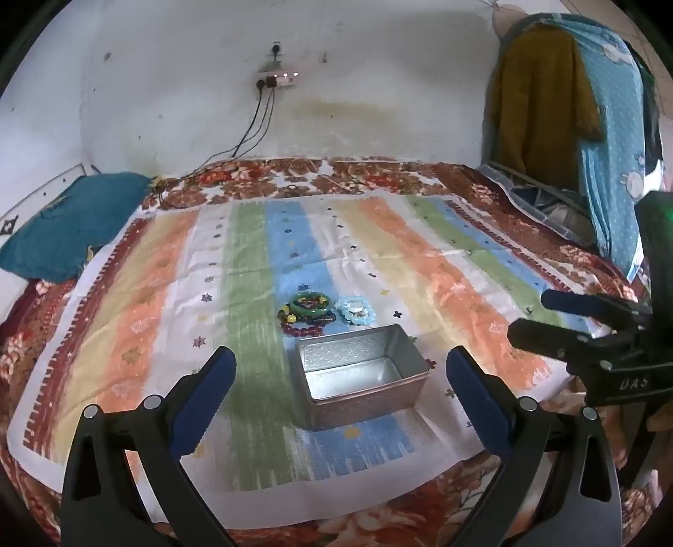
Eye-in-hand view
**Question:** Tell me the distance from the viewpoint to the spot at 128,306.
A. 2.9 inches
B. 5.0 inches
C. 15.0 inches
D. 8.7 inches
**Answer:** C

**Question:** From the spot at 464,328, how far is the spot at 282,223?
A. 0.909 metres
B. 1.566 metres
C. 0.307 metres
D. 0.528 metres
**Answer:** D

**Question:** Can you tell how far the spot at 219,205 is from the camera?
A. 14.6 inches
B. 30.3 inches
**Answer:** B

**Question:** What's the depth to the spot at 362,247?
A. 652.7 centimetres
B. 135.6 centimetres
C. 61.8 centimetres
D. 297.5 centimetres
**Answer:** C

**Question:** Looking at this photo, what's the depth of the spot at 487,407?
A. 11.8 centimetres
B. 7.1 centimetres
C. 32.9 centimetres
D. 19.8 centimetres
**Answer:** B

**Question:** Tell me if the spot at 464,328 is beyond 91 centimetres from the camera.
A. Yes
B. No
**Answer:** B

